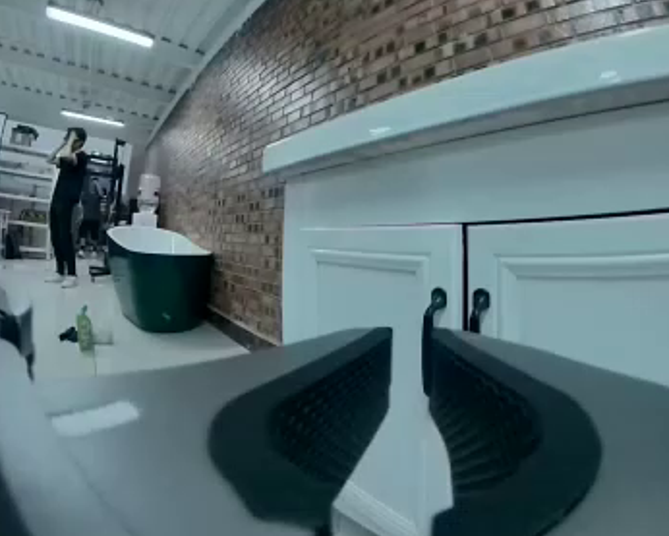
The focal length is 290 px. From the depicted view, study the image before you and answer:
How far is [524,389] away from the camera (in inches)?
2.49

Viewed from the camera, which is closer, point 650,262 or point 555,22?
point 650,262

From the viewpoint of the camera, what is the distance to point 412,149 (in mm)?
313

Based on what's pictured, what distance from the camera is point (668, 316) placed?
13.9 cm

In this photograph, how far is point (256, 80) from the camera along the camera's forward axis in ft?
5.700

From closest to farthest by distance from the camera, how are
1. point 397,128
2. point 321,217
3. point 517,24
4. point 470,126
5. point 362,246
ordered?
point 470,126 → point 397,128 → point 362,246 → point 321,217 → point 517,24

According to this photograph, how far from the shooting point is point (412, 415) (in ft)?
1.146

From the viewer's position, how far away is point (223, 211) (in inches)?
81.61

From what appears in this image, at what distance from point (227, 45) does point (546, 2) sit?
9.366ft

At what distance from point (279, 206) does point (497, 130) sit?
1.334m

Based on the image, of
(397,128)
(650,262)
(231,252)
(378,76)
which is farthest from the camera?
(231,252)

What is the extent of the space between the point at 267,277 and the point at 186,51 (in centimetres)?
354.3

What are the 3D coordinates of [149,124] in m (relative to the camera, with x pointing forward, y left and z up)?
(5.045, 3.735, 2.494)

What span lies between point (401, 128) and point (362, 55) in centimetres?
99.3

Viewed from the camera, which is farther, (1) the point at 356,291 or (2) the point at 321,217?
(2) the point at 321,217

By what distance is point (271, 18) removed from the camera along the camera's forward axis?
1.637 metres

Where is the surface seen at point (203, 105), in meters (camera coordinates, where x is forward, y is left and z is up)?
(2.620, 1.384, 1.516)

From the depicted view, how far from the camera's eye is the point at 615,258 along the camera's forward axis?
16.7 centimetres

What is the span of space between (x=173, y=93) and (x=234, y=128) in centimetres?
361.4

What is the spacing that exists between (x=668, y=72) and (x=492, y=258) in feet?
0.724

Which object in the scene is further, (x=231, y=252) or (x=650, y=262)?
(x=231, y=252)

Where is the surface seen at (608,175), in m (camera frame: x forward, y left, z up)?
(0.163, -0.220, 0.064)

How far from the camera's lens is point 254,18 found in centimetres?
188.1
